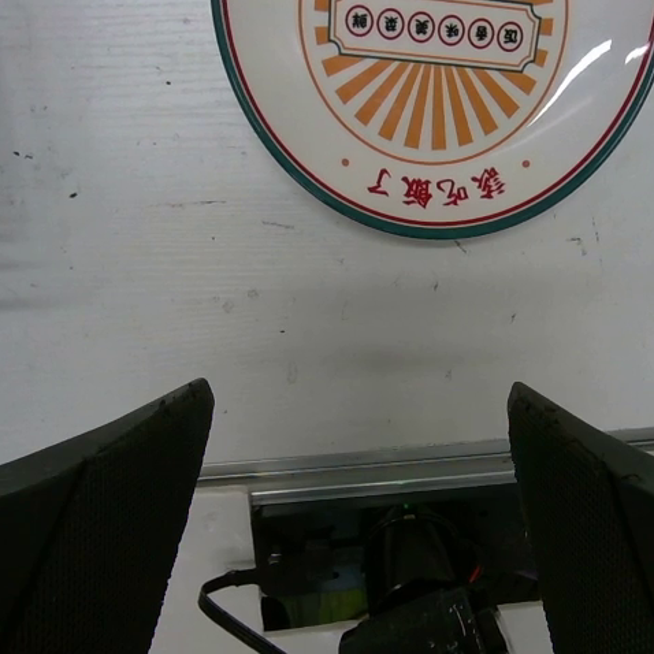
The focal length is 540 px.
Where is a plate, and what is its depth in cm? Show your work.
Position in the image: (433, 116)
Endpoints: (248, 118), (634, 118)
Apparent size = 634 − 248 = 386 px
Real size ≈ 17.9 cm
Distance from the camera = focal length × real size ÷ apparent size = 540 × 17.9 ÷ 386 = 25.0 cm
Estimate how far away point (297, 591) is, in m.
0.365
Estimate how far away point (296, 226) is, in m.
0.280
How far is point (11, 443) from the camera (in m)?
0.306
